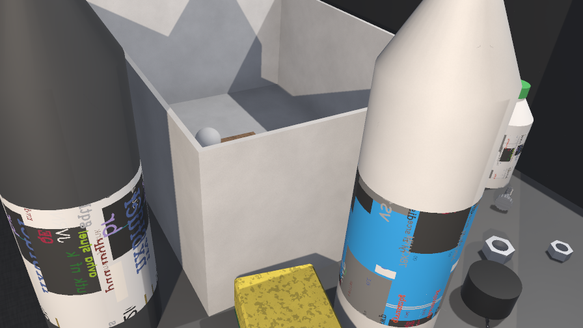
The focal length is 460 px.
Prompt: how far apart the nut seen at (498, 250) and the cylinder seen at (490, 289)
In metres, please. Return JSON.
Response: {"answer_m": 0.077}

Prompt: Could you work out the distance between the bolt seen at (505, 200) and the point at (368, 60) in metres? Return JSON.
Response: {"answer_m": 0.237}

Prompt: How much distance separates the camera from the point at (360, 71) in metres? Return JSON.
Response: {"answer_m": 0.604}

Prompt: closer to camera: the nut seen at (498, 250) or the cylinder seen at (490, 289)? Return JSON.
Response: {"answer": "cylinder"}

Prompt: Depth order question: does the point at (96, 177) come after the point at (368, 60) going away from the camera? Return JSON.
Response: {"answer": false}

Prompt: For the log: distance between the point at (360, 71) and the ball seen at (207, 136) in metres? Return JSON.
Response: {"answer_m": 0.217}

